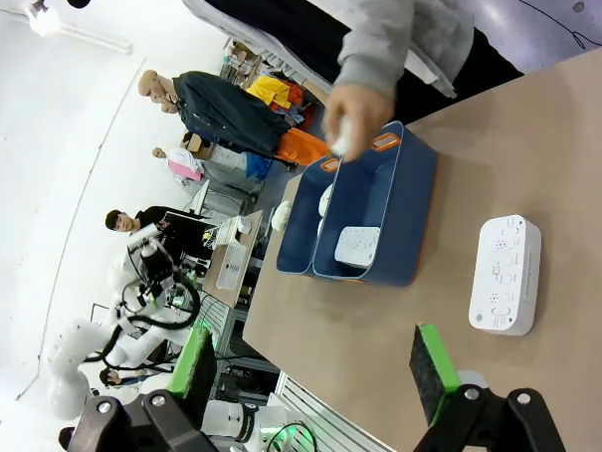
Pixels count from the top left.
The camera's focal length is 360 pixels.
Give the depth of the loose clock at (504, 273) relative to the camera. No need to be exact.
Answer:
Depth: 36 centimeters.
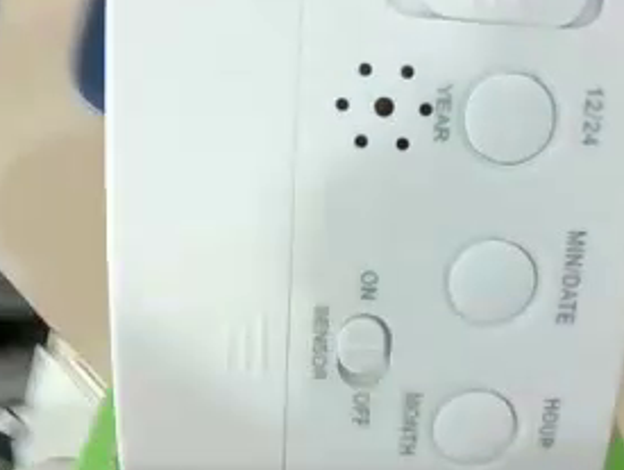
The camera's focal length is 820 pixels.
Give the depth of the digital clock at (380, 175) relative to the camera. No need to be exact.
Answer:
Depth: 9 centimeters.
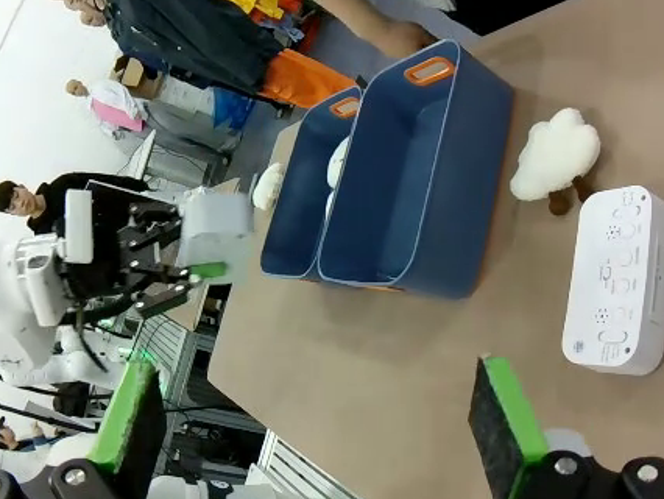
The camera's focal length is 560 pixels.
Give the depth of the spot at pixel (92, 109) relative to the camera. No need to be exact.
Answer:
Depth: 522 centimeters.
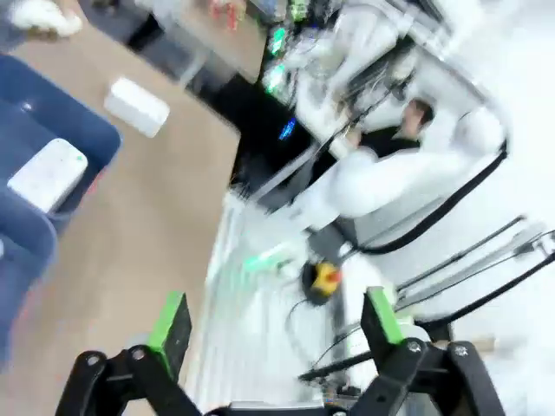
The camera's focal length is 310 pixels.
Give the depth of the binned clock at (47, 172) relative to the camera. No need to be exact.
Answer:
Depth: 34 centimeters.
